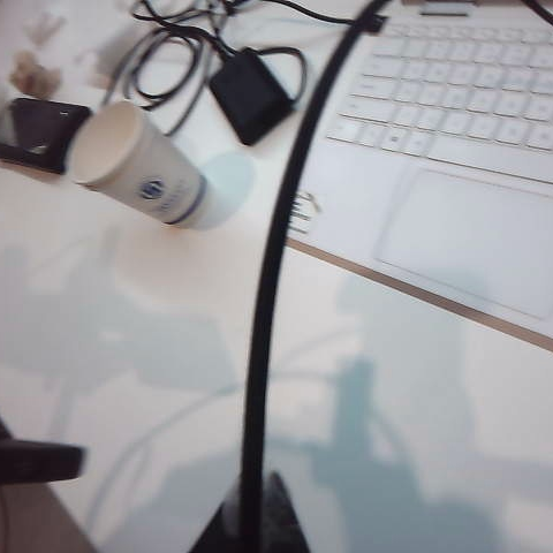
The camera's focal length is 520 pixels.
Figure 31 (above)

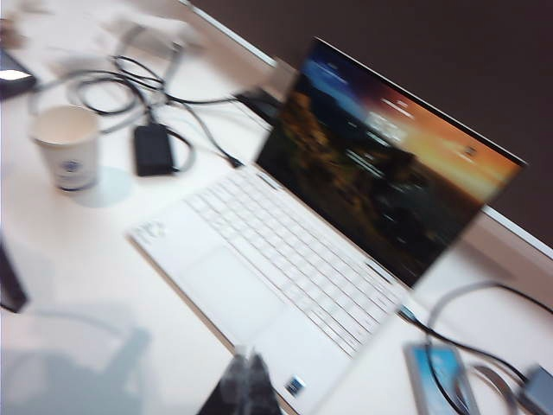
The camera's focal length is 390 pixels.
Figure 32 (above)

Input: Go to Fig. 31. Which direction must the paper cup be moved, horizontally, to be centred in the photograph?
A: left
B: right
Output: B
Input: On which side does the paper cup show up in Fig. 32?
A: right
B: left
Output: B
